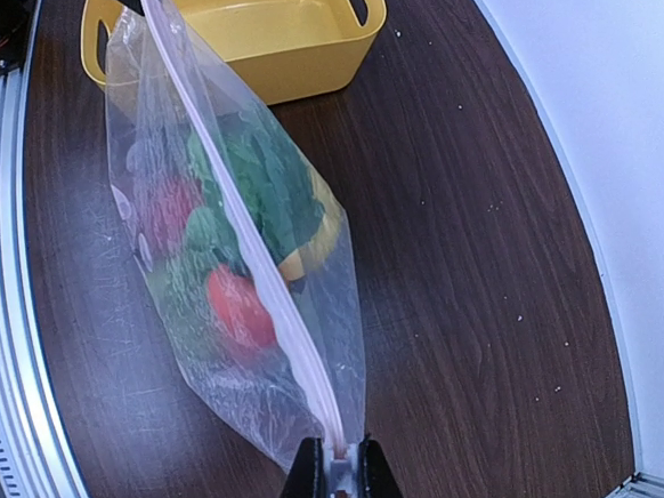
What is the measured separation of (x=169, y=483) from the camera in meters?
0.33

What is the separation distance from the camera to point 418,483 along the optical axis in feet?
1.21

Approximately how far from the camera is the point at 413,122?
453 mm

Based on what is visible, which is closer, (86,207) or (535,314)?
(86,207)

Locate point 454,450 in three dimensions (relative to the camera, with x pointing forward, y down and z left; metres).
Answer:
(0.381, 0.227, -0.137)

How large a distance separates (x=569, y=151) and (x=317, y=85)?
381 millimetres

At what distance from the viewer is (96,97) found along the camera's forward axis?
400mm

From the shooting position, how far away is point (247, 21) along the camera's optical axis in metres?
0.45

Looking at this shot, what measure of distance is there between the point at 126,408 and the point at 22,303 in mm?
172

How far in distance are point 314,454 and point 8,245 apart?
1.522 ft

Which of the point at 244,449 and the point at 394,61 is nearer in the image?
the point at 244,449

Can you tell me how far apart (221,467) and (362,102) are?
1.450ft

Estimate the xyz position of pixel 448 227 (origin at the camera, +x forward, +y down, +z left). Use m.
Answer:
(0.432, -0.024, -0.134)

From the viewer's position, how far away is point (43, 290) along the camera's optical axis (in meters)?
0.35

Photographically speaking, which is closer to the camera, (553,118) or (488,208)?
(488,208)

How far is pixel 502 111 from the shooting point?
48.3 centimetres

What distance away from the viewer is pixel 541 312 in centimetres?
43.0
